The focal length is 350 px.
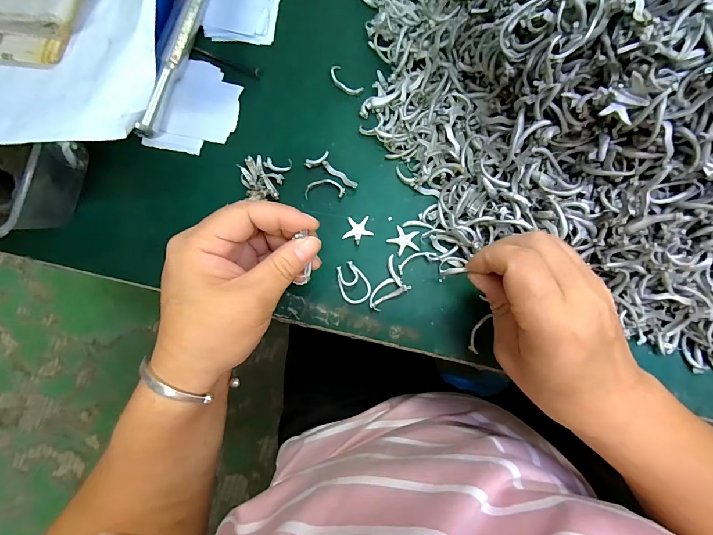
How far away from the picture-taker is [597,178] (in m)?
0.230

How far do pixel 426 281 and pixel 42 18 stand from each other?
0.277 m

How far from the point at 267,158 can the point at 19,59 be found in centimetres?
14.9

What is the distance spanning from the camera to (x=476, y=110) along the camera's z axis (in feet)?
0.833

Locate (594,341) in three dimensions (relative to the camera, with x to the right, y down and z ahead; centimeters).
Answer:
(11.8, 3.6, 17.2)

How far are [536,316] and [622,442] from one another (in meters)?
0.091

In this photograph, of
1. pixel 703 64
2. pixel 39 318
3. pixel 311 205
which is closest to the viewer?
pixel 703 64

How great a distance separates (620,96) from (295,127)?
220 mm

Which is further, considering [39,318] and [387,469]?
[39,318]

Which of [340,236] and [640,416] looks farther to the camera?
[340,236]

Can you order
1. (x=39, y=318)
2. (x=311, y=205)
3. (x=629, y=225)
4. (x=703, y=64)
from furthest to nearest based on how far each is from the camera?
(x=39, y=318) > (x=311, y=205) > (x=629, y=225) > (x=703, y=64)

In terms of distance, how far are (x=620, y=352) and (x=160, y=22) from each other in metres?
0.397

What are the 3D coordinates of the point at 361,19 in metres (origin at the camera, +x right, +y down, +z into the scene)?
(0.004, -0.211, 0.295)

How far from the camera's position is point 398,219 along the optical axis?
0.276 metres

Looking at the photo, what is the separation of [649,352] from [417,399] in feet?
0.644

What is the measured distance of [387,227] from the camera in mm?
276

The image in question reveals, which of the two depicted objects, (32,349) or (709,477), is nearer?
(709,477)

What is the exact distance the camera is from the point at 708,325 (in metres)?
0.237

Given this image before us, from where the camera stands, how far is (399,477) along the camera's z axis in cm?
19.8

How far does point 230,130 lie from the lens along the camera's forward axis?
29.1 cm

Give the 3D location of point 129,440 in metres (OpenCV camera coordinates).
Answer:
(-0.124, 0.095, 0.193)

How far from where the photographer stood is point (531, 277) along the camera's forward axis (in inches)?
6.92
